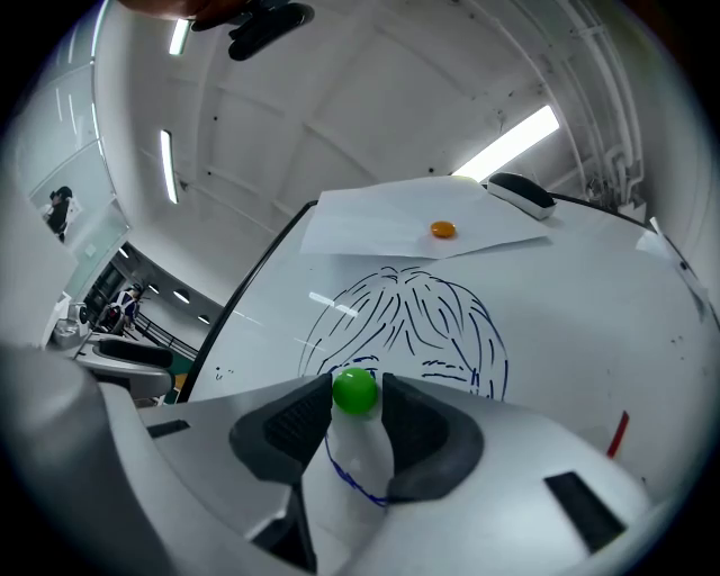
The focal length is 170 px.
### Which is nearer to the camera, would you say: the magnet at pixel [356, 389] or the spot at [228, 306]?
the magnet at pixel [356, 389]

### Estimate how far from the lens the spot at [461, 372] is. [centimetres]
9.6 cm

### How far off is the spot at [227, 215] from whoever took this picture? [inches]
112.1 in

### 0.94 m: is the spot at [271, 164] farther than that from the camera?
yes

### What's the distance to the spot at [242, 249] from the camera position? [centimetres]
342.9 cm

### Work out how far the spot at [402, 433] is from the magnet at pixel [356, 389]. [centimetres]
4.2 cm

